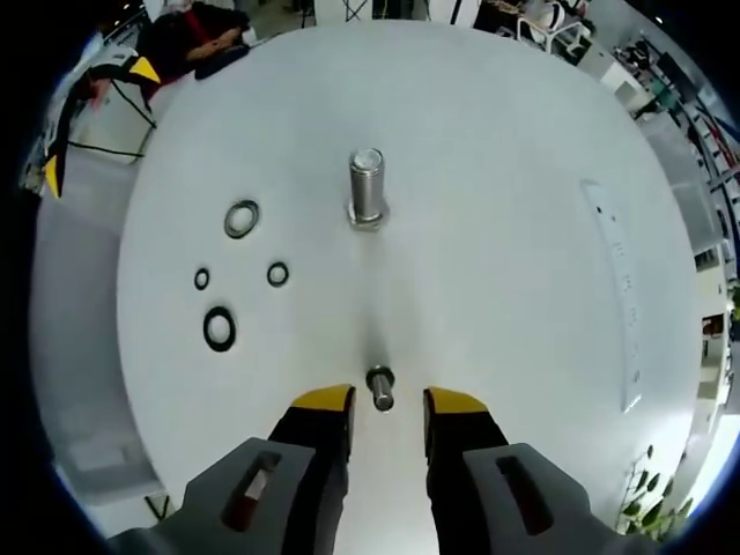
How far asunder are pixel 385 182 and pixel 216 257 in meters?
0.152

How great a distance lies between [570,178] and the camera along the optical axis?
201 millimetres

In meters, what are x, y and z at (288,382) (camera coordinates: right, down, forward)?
(-0.064, 0.071, 0.157)

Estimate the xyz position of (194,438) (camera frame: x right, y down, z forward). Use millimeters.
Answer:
(-166, 141, 141)

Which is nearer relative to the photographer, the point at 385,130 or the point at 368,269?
the point at 368,269

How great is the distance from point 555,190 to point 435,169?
0.449 ft

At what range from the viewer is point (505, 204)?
0.187 meters

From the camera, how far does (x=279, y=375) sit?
15.7 centimetres

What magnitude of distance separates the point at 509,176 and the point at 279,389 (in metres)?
0.266

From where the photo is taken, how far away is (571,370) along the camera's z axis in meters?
0.163

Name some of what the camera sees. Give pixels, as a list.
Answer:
- small bolt [380,387]

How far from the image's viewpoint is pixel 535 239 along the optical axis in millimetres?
183

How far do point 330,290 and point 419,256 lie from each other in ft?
0.223

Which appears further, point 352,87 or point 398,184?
point 352,87

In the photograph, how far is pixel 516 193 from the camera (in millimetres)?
190

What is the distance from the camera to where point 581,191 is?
0.650 feet

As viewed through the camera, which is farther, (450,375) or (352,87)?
(352,87)

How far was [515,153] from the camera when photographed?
0.657ft
